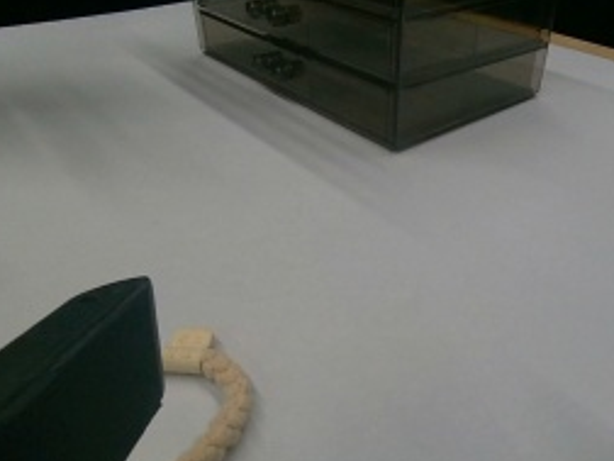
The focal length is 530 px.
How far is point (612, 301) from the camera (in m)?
0.20
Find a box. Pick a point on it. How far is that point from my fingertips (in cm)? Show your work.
Where the fingertips would meet: pixel (408, 291), depth ≈ 11.2 cm
Box: pixel (395, 47), depth ≈ 26.1 cm
Ahead = object depth - fingertip depth = 26.1 - 11.2 = 14.9 cm
Right of the fingertips ≈ 0.5 cm
Down from the fingertips ≈ -11.1 cm
Total distance = √(ahead² + right² + down²) = √(14.9² + 0.5² + (-11.1)²) = 18.6 cm
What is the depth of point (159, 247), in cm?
22.3
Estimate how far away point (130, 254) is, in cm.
22.0
